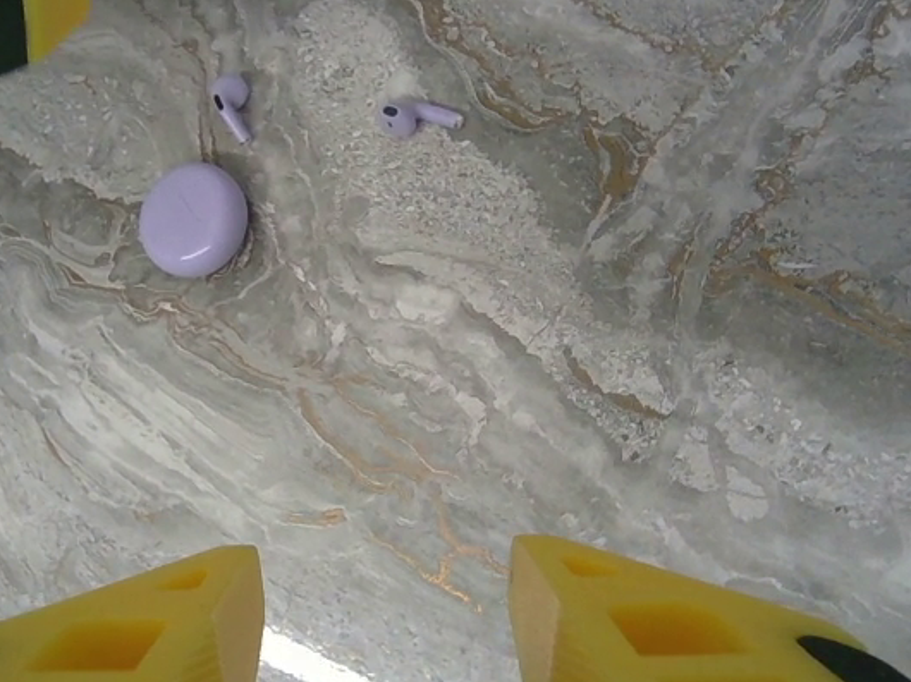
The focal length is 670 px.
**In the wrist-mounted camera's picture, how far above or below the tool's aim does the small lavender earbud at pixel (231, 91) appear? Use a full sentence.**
The gripper-frame vertical offset from the gripper line to the small lavender earbud at pixel (231, 91) comes out to 3.2cm up.

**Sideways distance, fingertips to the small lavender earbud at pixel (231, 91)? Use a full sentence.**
The left/right gap between the gripper fingers and the small lavender earbud at pixel (231, 91) measures 6.6cm to the left.

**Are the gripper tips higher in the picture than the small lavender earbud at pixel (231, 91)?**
No.

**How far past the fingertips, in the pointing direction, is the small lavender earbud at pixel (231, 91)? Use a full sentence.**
The gripper's remaining advance to be level with the small lavender earbud at pixel (231, 91) is 24.0cm.

